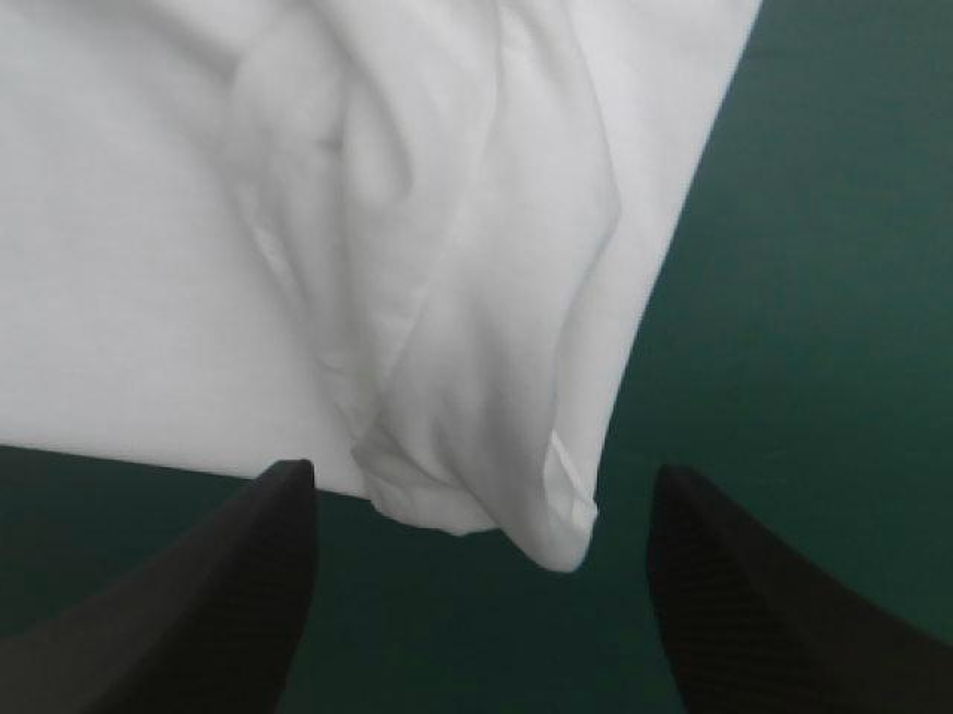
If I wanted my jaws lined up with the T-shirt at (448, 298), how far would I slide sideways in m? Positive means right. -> -0.007
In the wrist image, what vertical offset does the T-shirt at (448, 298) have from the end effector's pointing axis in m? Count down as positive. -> -0.026
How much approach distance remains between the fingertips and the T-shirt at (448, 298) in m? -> 0.036
